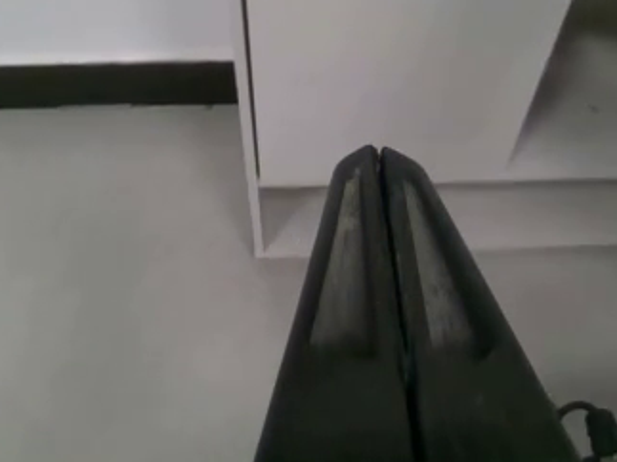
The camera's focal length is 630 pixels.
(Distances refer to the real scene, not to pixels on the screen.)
The distance separating the spot at pixel column 224, row 251 and the spot at pixel column 203, row 35 is roughly 20 centimeters.
From where the picture was taken, the spot at pixel column 56, row 12 is about 53 centimeters away.
Measured from the camera, the closer of the spot at pixel column 455, row 75 and the spot at pixel column 31, row 44 is the spot at pixel column 455, row 75.
The picture puts the spot at pixel column 224, row 251 at a depth of 51 centimeters.
From the lens, the spot at pixel column 203, row 35 is about 56 centimeters away.
